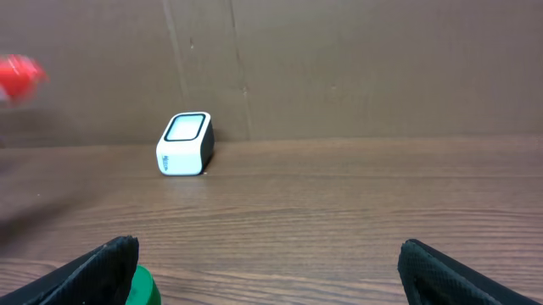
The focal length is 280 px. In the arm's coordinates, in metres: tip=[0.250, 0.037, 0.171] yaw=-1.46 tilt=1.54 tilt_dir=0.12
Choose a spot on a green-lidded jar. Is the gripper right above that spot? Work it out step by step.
Green-lidded jar: pixel (142, 291)
Spot straight below the gripper: below the picture
Gap right in the picture ~ -0.105 m
Gap up in the picture ~ 0.065 m
Picture right, in the arm's axes = (cos(yaw), sin(yaw)) = (cos(-1.46), sin(-1.46)) = (0.111, -0.994)
Picture up, in the arm's axes = (-sin(yaw), cos(yaw)) = (0.994, 0.111)
Move = gap right * picture right + gap up * picture up = -0.105 * (0.111, -0.994) + 0.065 * (0.994, 0.111) = (0.053, 0.112) m
Goal = tip + move = (0.250, 0.037) + (0.053, 0.112) = (0.303, 0.149) m
Distance to move = sqrt(0.053**2 + 0.112**2) = 0.124 m
Lined up (within 0.02 m)? 0.124 >= 0.02, so no
